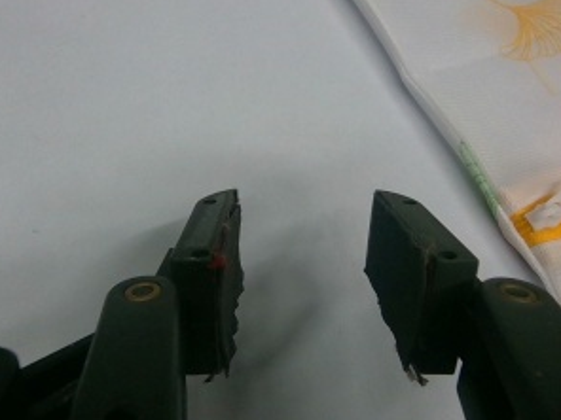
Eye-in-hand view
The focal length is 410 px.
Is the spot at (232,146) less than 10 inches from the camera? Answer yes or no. Yes
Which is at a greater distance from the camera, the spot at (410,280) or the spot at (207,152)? The spot at (207,152)
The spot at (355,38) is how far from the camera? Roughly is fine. 7 inches
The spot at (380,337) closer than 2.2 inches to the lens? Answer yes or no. No
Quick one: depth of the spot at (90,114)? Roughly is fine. 6 inches
